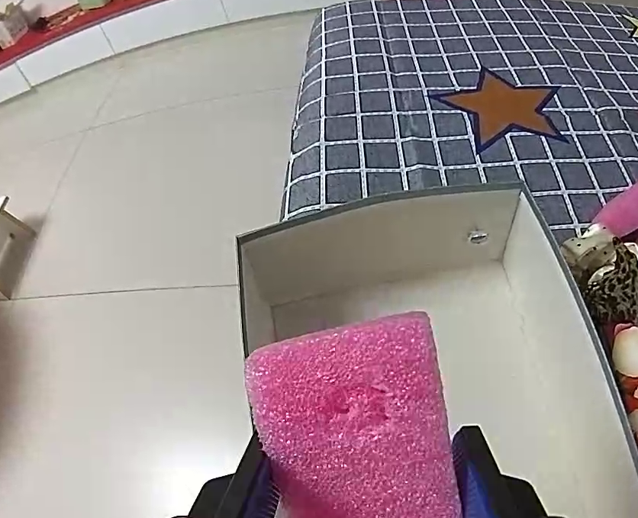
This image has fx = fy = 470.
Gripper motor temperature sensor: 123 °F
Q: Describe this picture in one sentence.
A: A gripper holds a pink foam block over an open, empty box with a pale interior, beside a grey checked cloth on a pale tiled floor.
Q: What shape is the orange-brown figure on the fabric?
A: It is a five-pointed star.
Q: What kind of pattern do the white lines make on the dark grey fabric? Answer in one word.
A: Grid
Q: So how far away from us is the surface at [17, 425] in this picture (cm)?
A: 100.2
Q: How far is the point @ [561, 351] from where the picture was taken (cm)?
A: 27.6
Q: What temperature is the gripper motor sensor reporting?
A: The gripper motor sensor is reporting 123 °F.
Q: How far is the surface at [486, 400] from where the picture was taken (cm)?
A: 30.9
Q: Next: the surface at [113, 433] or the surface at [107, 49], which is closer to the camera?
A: surface at [113, 433]
